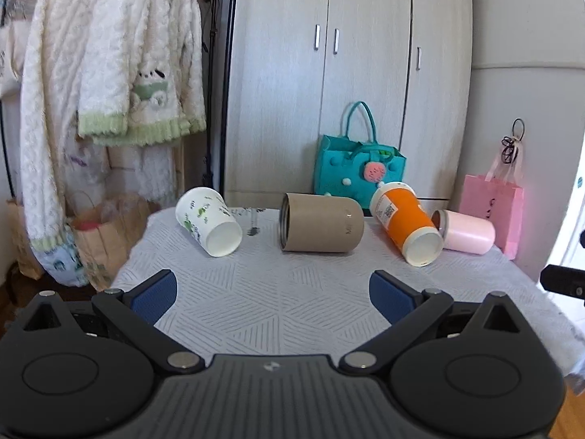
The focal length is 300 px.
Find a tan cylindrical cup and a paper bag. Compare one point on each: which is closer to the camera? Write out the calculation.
Tan cylindrical cup: at (314, 223), depth ≈ 36.6 cm
Paper bag: at (107, 230), depth ≈ 89.9 cm
Comparison: 36.6 < 89.9
Closer to the camera: tan cylindrical cup
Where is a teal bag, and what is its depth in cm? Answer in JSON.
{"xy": [341, 161], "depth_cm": 92.4}
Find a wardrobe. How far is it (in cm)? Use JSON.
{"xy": [321, 32], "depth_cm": 94.9}
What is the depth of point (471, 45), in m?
0.994
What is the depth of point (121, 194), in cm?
125.3
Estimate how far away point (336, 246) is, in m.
0.382
